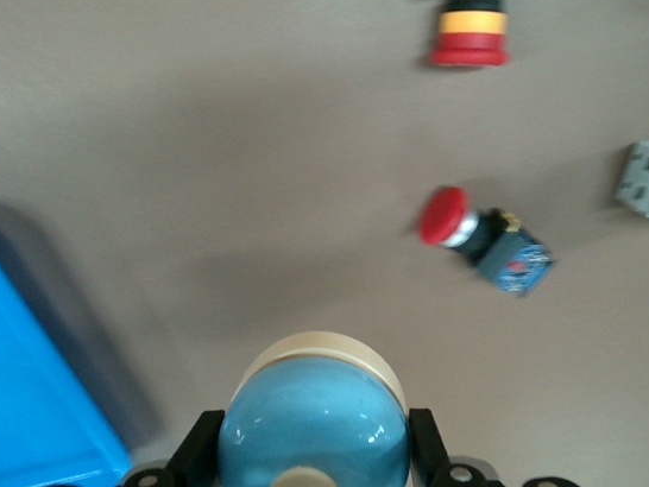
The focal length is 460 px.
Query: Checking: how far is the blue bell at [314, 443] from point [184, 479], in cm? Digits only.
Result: 3.4
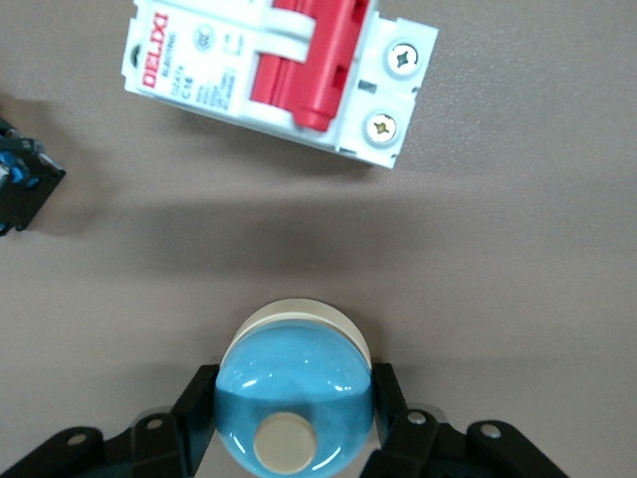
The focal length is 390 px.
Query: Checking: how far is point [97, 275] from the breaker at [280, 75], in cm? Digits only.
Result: 12.6
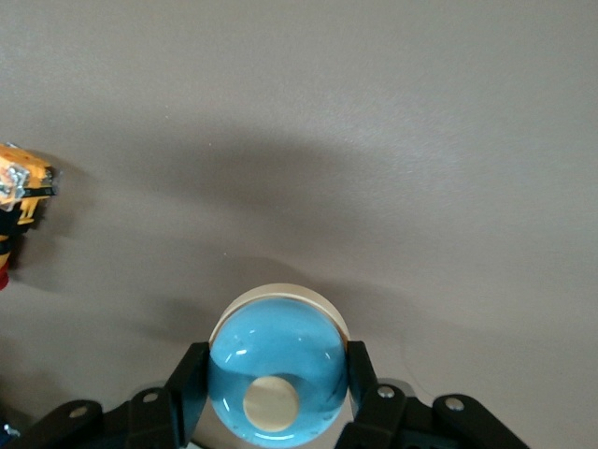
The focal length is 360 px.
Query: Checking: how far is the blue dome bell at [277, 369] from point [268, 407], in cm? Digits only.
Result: 1.3
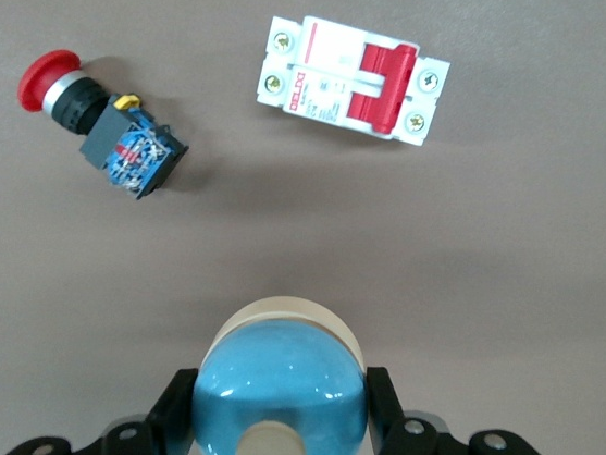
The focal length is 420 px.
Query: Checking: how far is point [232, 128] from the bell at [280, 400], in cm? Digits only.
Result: 15.8
